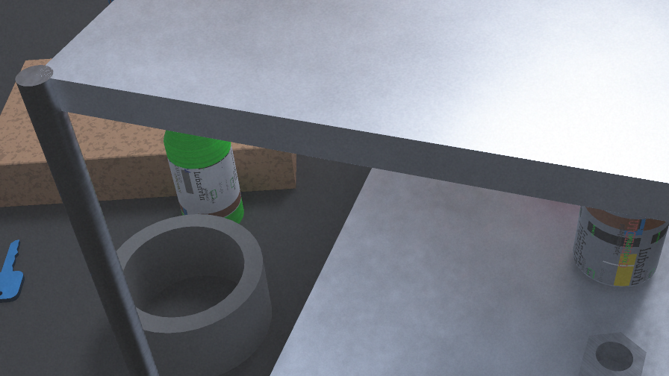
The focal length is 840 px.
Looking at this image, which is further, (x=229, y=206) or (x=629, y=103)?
(x=229, y=206)

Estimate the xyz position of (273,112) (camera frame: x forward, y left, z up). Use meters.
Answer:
(0.227, 0.016, 0.021)

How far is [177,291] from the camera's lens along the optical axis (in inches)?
22.43

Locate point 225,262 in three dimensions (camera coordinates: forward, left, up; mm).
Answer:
(563, 74, -51)

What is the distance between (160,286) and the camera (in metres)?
0.569

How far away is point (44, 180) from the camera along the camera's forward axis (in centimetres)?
62.9

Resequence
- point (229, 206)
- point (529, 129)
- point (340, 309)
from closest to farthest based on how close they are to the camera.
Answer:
point (529, 129), point (340, 309), point (229, 206)

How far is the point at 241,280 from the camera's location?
0.509 metres

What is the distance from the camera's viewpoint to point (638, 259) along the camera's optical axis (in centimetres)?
51.0

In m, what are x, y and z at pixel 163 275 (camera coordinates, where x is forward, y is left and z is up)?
(0.565, 0.116, -0.059)

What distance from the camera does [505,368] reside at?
0.491 metres

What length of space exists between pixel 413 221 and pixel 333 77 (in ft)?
1.178

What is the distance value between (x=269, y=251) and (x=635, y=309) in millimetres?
246

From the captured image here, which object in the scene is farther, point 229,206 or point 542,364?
point 229,206

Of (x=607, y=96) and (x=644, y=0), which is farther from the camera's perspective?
(x=644, y=0)

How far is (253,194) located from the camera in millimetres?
638

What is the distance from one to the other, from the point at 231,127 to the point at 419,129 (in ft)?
0.176

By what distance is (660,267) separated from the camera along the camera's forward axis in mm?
541

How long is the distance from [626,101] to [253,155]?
1.375 feet

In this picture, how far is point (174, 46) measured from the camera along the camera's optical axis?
25.5cm

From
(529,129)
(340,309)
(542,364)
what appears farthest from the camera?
(340,309)

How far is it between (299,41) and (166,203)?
40.6 centimetres

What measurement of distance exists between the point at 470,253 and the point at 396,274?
0.052m
